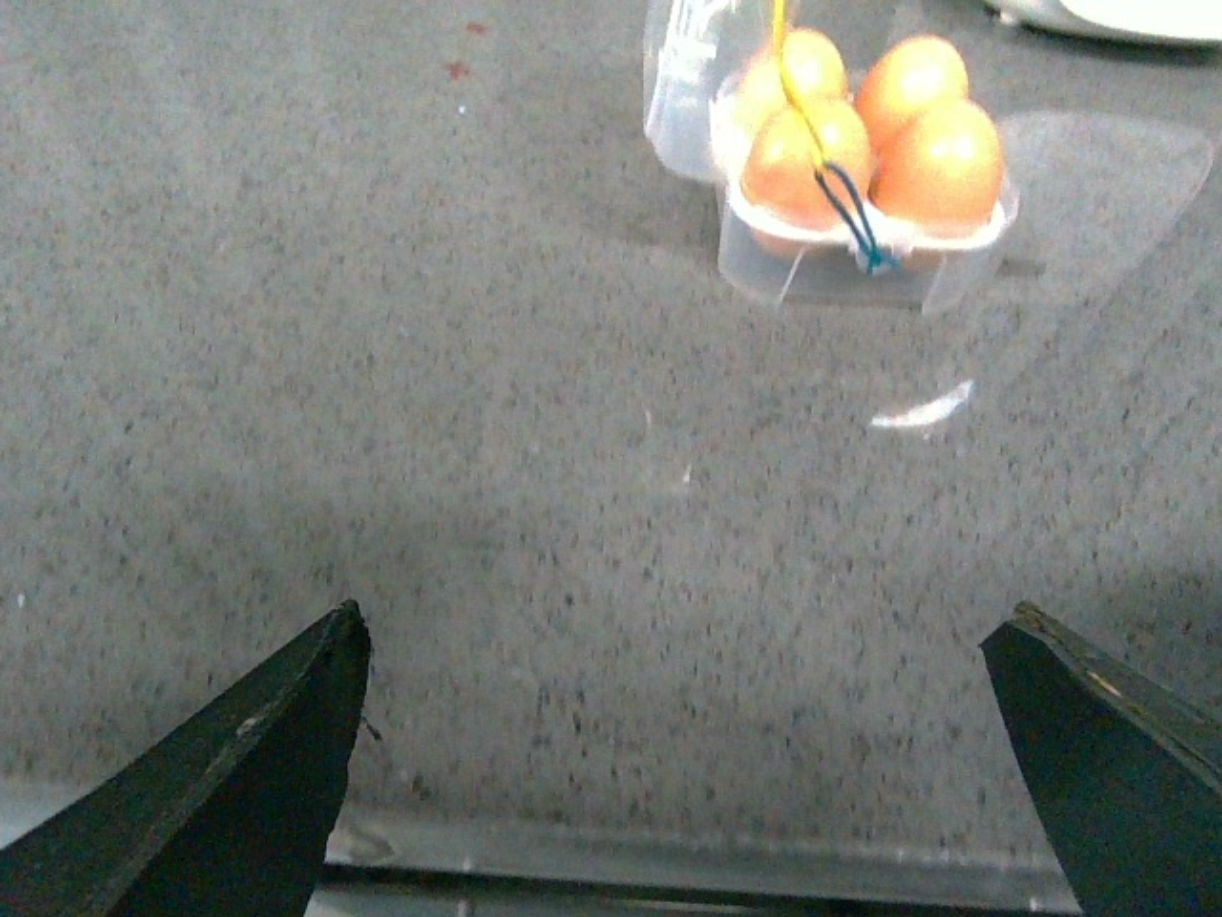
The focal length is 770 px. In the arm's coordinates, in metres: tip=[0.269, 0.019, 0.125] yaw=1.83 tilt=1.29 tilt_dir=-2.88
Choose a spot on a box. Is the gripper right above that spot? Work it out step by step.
Box: at (802, 272)
Going straight down, the gripper lands at: (642, 845)
Error right in the image ≈ 0.059 m
Error up in the image ≈ 0.176 m
Image right, in the arm's axes = (cos(yaw), sin(yaw)) = (cos(1.83), sin(1.83)) = (-0.256, 0.967)
Image up, in the arm's axes = (-sin(yaw), cos(yaw)) = (-0.967, -0.256)
Move = error right × image right + error up × image up = 0.059 × (-0.256, 0.967) + 0.176 × (-0.967, -0.256) = (-0.185, 0.012) m
Goal = tip + move = (0.269, 0.019) + (-0.185, 0.012) = (0.084, 0.031) m
Length of the move = √((-0.185)² + 0.012²) = 0.185 m
Lined up (within 0.02 m)? 0.185 ≥ 0.02, so no
